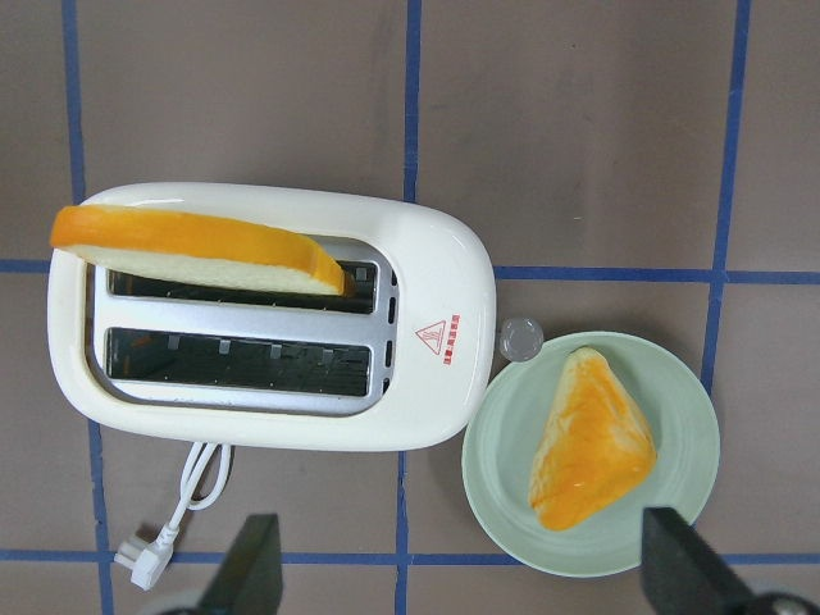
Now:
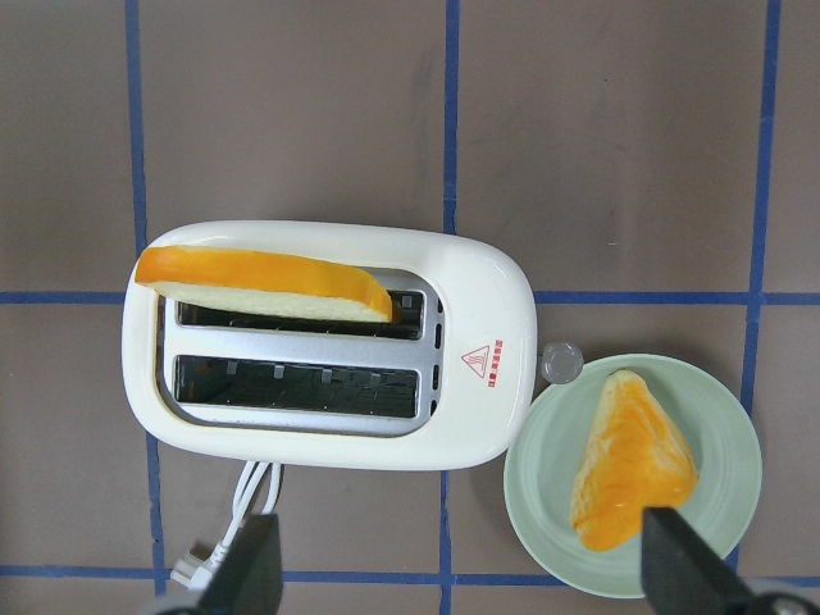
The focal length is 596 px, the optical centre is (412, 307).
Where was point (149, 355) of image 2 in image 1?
[77, 327]
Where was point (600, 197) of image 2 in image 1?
[565, 170]
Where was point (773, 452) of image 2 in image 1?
[731, 431]
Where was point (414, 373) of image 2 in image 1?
[367, 349]
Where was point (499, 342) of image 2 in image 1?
[455, 317]
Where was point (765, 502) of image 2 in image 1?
[722, 481]
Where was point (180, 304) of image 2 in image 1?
[111, 272]
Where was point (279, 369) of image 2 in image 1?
[226, 344]
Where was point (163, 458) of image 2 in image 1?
[105, 437]
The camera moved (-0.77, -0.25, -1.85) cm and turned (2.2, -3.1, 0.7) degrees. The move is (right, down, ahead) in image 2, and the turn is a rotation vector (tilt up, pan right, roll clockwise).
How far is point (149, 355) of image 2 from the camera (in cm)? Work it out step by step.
In image 1: (77, 327)
Lens distortion: small
With the camera's turn undone = (77, 327) rotated by (-2.2, 3.1, -0.7) degrees = (118, 353)
Disparity in x = 118 − 149 = -31 px
Pixels from centre = 118 − 412 = -294 px
Depth = (focal length × move right − pixels from centre × move ahead) ÷ disparity = (596 × (-0.77) − (-294) × (-1.85)) ÷ (-31) = (-458.92 − 543.9) ÷ (-31) = -1002.82 ÷ (-31) = 32.3 cm
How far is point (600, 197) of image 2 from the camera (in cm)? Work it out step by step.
In image 1: (565, 170)
Lens distortion: small
With the camera's turn undone = (565, 170) rotated by (-2.2, 3.1, -0.7) degrees = (597, 190)
Disparity in y = 190 − 197 = -7 px, too small to triangulate
Estimated depth ≈ 46.2 cm
